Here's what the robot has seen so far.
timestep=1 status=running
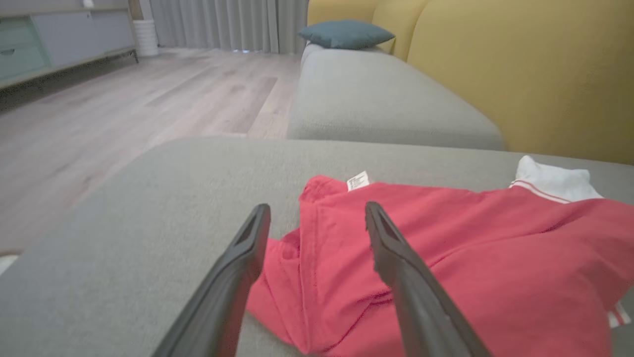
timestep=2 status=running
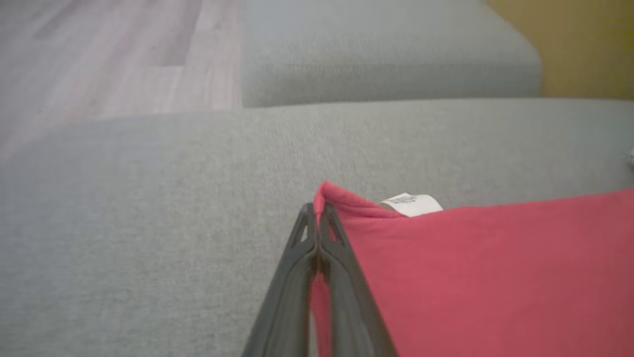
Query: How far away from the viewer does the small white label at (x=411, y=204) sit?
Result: About 6.4 in
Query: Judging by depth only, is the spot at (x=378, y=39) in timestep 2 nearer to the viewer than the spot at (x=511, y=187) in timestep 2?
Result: No
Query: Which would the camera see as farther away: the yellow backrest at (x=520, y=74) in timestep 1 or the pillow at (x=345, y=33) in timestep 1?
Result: The pillow
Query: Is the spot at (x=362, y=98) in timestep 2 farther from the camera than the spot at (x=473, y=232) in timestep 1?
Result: Yes
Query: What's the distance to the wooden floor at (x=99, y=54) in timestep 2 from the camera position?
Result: About 36.0 in
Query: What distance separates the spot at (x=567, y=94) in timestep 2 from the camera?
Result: About 17.7 in
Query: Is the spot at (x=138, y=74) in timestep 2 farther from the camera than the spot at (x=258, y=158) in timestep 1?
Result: Yes
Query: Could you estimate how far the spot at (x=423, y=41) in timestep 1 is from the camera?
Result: About 47.7 in
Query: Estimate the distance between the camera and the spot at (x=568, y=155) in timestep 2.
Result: About 8.1 in
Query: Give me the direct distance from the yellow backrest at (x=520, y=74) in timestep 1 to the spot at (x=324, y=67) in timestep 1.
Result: About 25.0 in
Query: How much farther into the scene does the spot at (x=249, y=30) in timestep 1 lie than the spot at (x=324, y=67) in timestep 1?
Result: About 88.2 in
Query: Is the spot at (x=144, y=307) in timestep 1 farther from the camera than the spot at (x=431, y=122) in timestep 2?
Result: No
